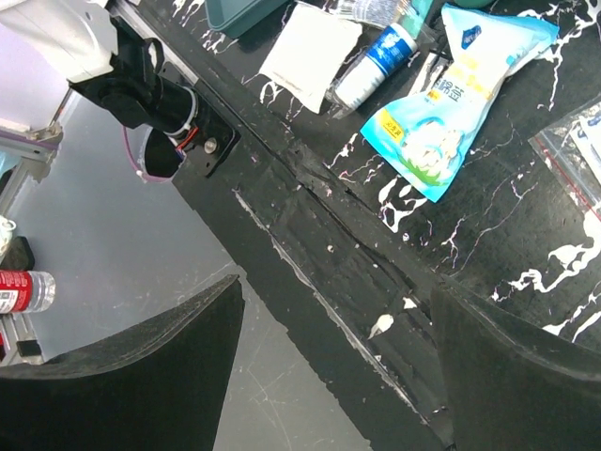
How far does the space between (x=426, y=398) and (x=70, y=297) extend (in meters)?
0.565

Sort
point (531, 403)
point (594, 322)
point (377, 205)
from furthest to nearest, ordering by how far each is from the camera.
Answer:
point (377, 205), point (594, 322), point (531, 403)

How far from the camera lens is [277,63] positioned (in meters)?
0.470

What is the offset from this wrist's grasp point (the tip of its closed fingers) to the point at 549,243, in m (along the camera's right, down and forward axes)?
(0.175, -0.007, 0.140)

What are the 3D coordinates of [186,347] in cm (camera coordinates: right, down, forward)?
(-2.6, 2.8, 9.7)

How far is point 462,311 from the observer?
0.345 ft

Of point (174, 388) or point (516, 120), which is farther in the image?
point (516, 120)

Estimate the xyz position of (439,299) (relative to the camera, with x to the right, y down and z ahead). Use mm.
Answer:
(46, 24, 129)

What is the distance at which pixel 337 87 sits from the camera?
1.279 feet

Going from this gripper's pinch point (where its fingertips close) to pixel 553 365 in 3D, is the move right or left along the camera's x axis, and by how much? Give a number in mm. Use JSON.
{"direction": "right", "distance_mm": 29}

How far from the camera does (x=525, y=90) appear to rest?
31.3 cm

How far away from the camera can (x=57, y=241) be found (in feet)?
2.321

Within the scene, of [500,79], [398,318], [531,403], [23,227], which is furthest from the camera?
[23,227]

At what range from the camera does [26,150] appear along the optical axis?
74.8 cm

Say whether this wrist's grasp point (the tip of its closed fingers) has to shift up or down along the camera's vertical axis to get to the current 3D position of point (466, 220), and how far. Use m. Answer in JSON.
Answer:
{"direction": "up", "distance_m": 0.025}

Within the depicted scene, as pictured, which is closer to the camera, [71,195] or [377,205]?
[377,205]

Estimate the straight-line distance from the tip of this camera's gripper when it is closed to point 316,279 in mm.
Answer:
259

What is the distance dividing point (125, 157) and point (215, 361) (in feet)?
1.899

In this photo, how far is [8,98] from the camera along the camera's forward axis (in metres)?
0.712

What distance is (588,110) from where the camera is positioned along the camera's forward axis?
0.282 meters

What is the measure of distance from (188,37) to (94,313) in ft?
1.363

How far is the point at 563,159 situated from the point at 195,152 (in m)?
0.413

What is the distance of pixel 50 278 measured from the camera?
69.1cm

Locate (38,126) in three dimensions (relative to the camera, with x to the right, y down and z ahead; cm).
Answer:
(-46.2, -17.5, 76.6)

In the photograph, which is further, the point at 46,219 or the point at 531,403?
the point at 46,219

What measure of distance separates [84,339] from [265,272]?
0.346 m

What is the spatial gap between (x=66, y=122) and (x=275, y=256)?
1.766ft
